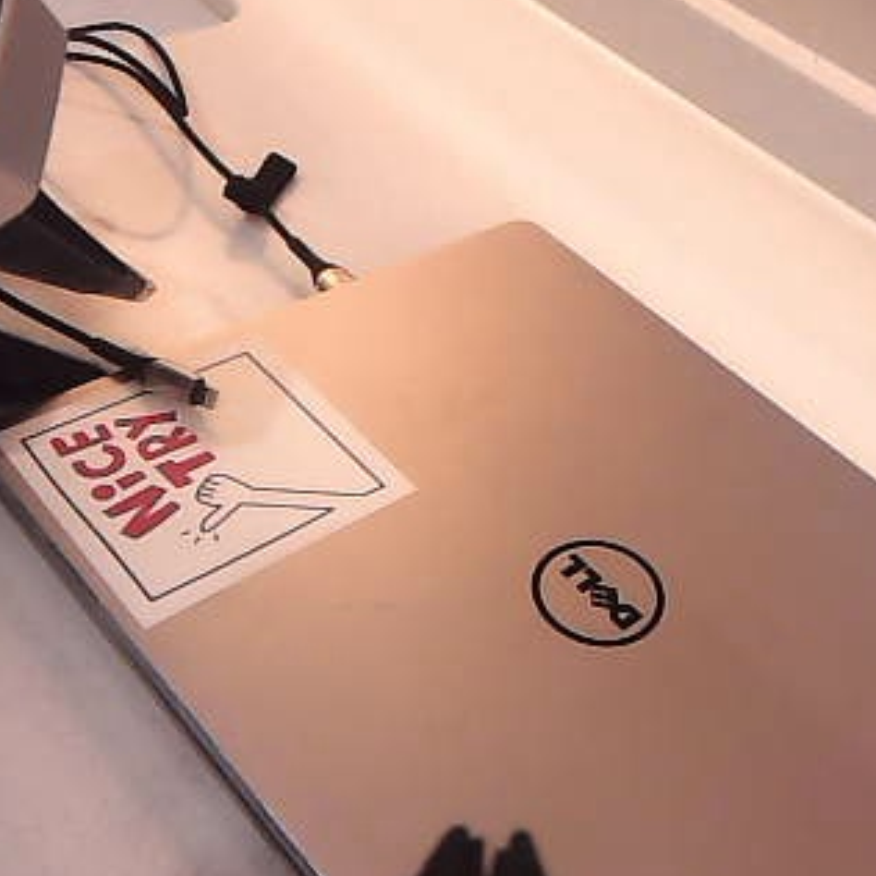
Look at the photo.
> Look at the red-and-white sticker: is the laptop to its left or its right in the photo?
right
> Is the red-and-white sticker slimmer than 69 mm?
No
